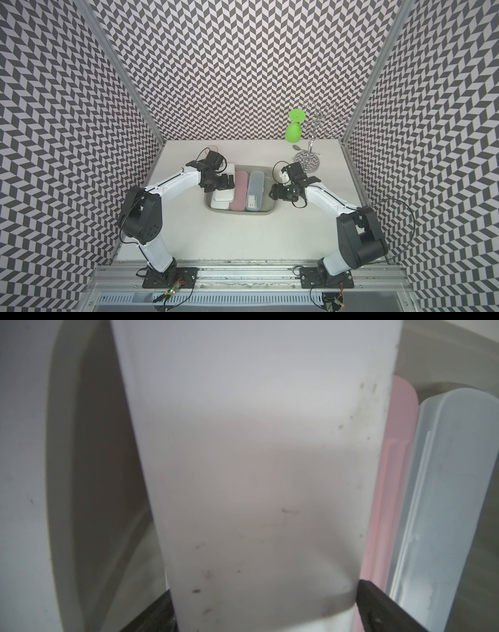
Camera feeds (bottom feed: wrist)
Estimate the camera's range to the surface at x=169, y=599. I'd say 75 mm.
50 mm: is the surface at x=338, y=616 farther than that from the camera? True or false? True.
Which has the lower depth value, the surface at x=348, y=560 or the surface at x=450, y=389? The surface at x=348, y=560 is closer.
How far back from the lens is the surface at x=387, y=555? The depth is 153 mm.
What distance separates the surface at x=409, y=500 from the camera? Roughly 145 mm from the viewpoint.
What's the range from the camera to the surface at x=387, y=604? 70 mm.
